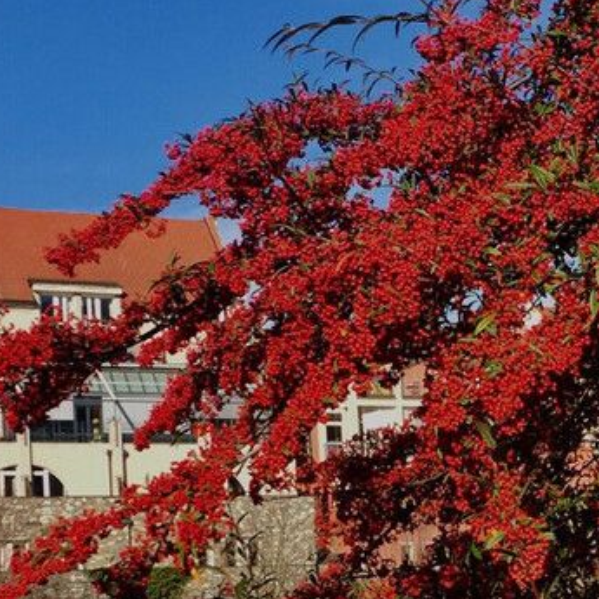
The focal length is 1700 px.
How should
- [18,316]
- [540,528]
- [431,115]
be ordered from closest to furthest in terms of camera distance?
[540,528], [431,115], [18,316]

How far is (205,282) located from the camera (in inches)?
364

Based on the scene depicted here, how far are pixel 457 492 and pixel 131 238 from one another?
46737mm

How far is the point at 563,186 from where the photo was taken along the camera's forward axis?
7.25m

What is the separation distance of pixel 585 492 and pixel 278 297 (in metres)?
1.95

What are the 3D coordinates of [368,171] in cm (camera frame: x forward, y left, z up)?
(893, -36, 68)

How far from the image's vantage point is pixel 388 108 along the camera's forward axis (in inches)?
380

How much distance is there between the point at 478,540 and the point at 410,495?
1868 millimetres

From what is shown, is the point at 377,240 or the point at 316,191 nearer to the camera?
the point at 377,240

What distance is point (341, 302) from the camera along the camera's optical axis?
294 inches

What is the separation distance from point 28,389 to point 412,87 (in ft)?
8.69

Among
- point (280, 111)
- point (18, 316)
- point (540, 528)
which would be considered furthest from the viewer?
point (18, 316)

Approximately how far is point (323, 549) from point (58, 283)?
42391 millimetres

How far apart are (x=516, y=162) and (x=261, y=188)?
203 cm

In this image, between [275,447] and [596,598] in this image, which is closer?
[275,447]

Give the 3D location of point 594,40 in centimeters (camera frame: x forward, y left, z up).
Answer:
(787, -137, 120)

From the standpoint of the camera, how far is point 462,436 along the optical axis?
688 centimetres

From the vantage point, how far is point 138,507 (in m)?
7.94

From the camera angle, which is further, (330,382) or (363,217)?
(363,217)

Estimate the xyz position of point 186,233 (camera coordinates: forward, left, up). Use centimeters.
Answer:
(5387, 357, 209)

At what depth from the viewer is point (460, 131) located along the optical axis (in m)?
8.05

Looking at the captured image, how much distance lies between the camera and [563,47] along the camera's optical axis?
26.6 ft

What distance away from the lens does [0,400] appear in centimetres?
925
